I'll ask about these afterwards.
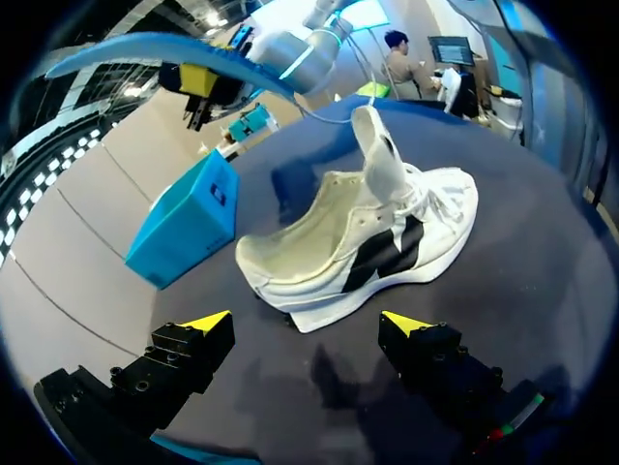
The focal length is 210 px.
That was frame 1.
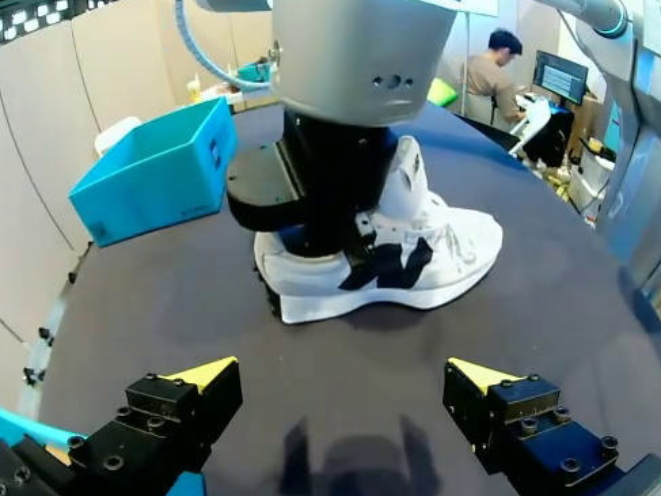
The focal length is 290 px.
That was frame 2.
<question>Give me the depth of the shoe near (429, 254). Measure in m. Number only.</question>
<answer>0.279</answer>
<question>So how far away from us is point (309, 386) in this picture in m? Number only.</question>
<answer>0.254</answer>
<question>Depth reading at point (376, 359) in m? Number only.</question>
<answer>0.268</answer>
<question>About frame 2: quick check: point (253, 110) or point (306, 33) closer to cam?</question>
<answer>point (306, 33)</answer>
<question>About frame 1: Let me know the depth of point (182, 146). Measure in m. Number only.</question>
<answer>2.069</answer>
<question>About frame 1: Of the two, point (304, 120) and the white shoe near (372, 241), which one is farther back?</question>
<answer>point (304, 120)</answer>
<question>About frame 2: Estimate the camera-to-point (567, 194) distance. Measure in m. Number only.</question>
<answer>1.667</answer>
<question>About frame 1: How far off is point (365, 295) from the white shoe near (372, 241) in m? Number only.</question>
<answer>0.071</answer>
